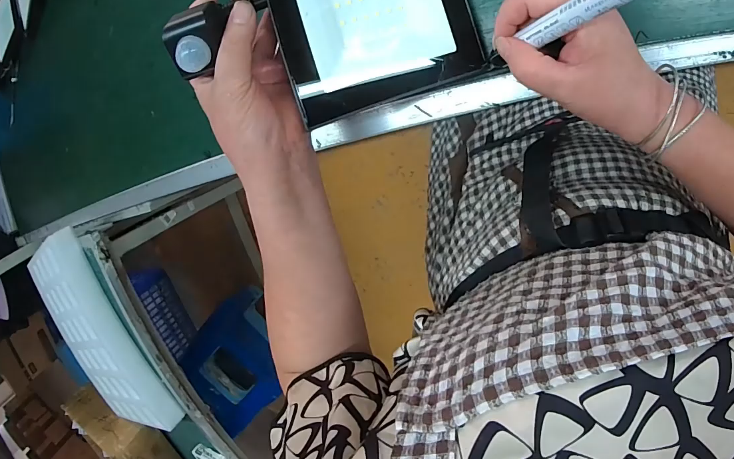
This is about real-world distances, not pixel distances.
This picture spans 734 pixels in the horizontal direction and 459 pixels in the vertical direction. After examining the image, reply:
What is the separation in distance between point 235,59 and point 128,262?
2020mm

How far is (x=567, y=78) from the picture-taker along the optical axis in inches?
7.49

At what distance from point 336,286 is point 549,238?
0.520ft

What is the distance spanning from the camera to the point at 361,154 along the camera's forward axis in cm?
120.1

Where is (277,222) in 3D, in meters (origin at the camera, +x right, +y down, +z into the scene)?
(-0.060, -0.004, 0.269)

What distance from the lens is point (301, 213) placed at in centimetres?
27.3

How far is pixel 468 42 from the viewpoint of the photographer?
0.253 metres

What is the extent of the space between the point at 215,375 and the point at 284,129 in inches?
51.64

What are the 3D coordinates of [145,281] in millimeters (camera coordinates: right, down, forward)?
(-1142, 296, 1857)

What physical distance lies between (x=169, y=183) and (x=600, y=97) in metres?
0.457

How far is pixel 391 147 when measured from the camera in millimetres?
1145

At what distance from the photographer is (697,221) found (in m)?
0.234

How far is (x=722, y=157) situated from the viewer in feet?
0.588

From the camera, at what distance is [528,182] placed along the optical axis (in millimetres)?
291

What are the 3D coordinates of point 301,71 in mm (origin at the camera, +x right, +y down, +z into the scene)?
(-44, -95, 239)

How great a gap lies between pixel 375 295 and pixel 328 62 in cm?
122.6

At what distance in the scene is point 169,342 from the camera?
191.2 cm
